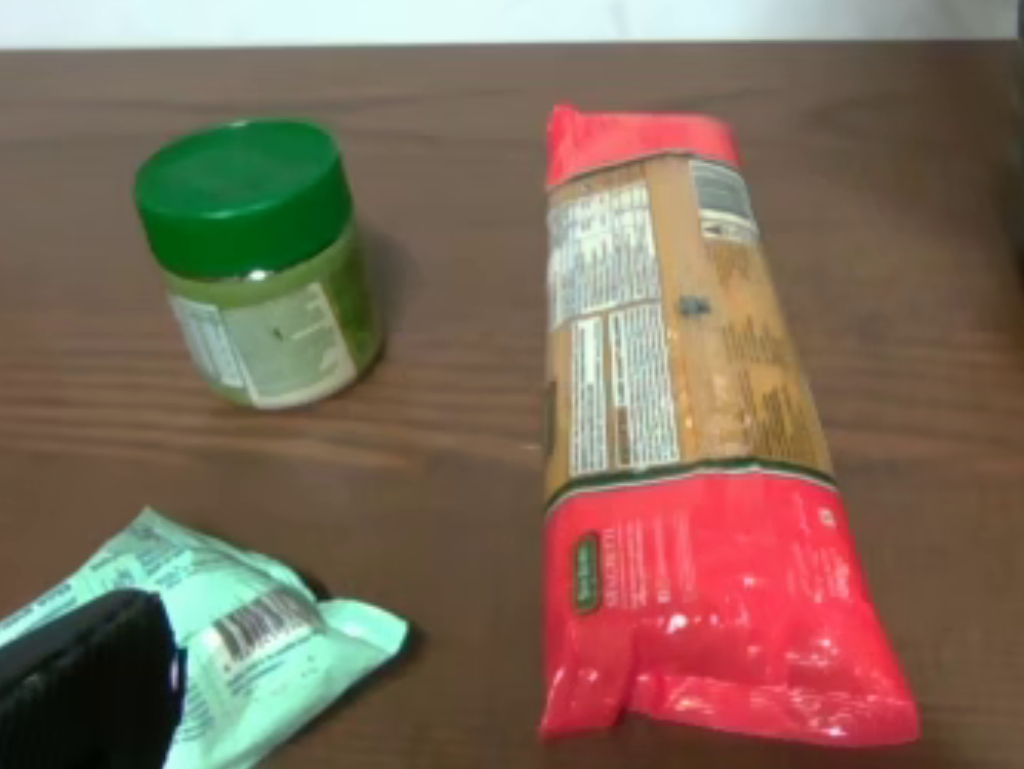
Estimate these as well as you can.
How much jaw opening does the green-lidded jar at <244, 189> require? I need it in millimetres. 61 mm
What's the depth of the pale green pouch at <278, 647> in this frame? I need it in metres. 0.240 m
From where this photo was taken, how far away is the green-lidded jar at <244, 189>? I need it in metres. 0.318 m
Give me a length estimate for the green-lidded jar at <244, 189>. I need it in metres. 0.098 m
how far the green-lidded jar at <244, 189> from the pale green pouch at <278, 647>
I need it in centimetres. 14.8 cm
